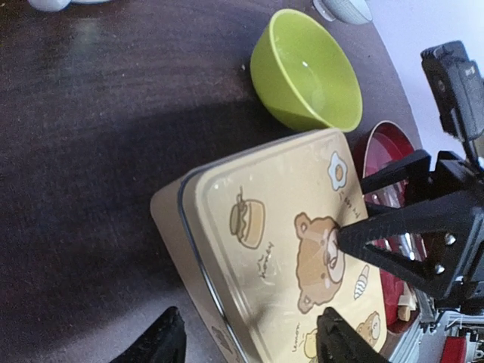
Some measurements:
<question>tool tip to the lid seen at (265, 209), in tool frame
(a) right 0.2 in, up 1.3 in, forward 1.3 in
(b) right 0.2 in, down 1.3 in, forward 1.3 in</question>
<answer>(a)</answer>
<question>Give the two-axis move, ignoring depth, that centers the gripper on the lime green bowl seen at (305, 81).
(a) left 2.0 in, up 3.5 in
(b) right 2.0 in, down 3.5 in
(c) left 2.0 in, down 3.5 in
(d) right 2.0 in, up 3.5 in</question>
<answer>(d)</answer>
<question>How far in the gripper's pointing direction does the lime green bowl seen at (305, 81) lie beyond the fingertips?
(a) 7.3 in
(b) 19.0 in
(c) 11.7 in
(d) 4.5 in</question>
<answer>(a)</answer>
